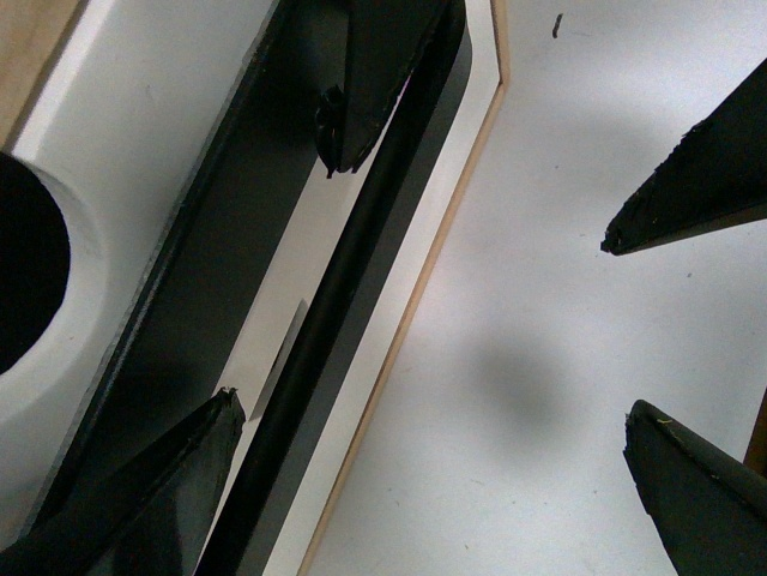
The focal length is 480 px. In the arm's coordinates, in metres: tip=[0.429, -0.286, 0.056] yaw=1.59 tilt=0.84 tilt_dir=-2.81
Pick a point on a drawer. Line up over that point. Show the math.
Drawer: at (132, 155)
Where the gripper would land: (493, 412)
Offset right in the picture ≈ -0.034 m
Offset up in the picture ≈ 0.034 m
Picture right, in the arm's axes = (cos(yaw), sin(yaw)) = (cos(1.59), sin(1.59)) = (-0.019, 1.000)
Picture up, in the arm's axes = (-sin(yaw), cos(yaw)) = (-1.000, -0.019)
Move = offset right × picture right + offset up × picture up = -0.034 × (-0.019, 1.000) + 0.034 × (-1.000, -0.019) = (-0.033, -0.035) m
Target = tip + move = (0.429, -0.286) + (-0.033, -0.035) = (0.396, -0.321) m
Distance to move = √((-0.033)² + (-0.035)²) = 0.048 m
Lined up already (within 0.02 m)? 0.048 ≥ 0.02, so no
